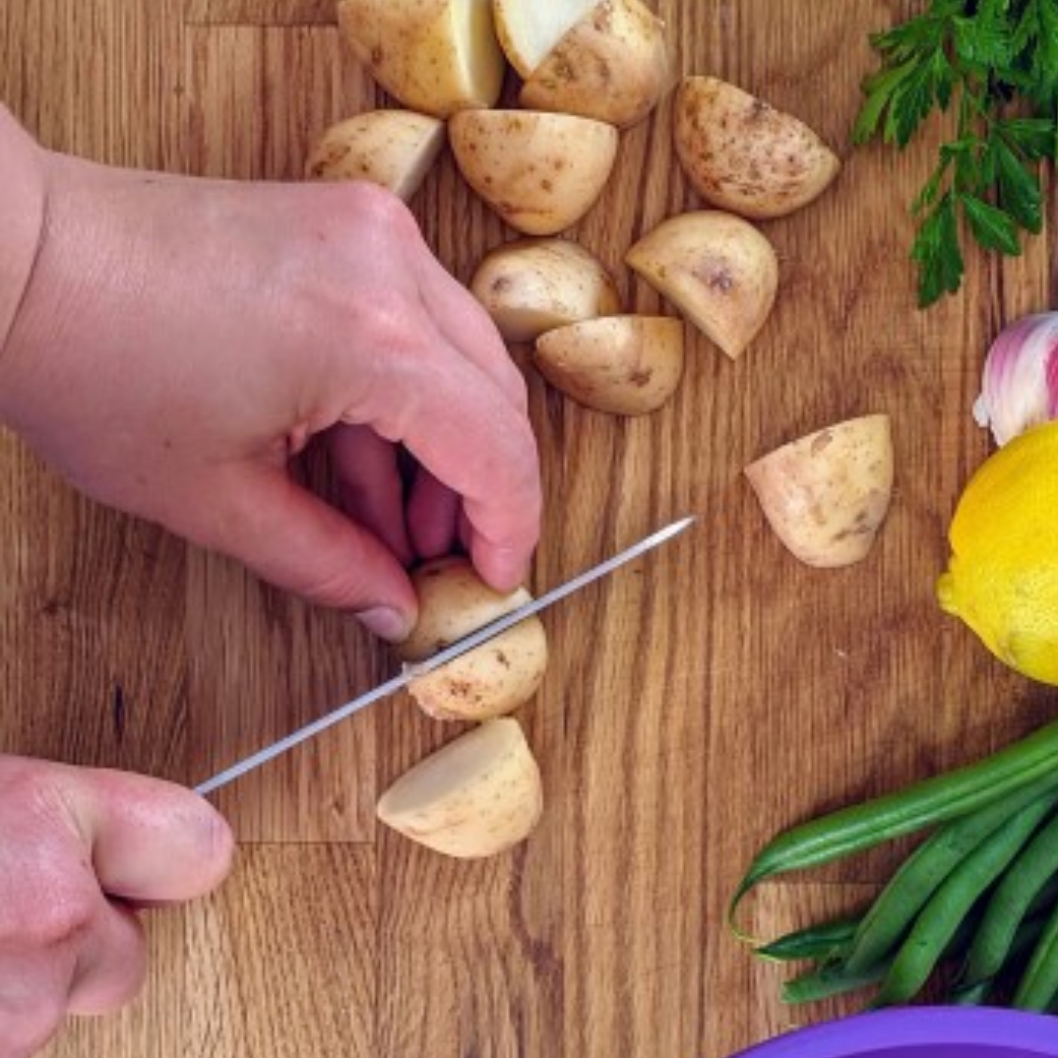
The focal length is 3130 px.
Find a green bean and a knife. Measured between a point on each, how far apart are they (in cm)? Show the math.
Green bean: pixel (958, 900), depth ≈ 81.3 cm
Knife: pixel (440, 657), depth ≈ 81.2 cm
Difference in the image plane ≈ 14.9 cm
Depth difference = 81.3 - 81.2 = 0.1 cm
Straight-line distance = √(difference in the image plane² + depth difference²) = √(14.9² + 0.1²) = 14.9 cm
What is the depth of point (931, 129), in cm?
83.8
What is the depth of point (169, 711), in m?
0.843
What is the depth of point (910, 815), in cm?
81.7
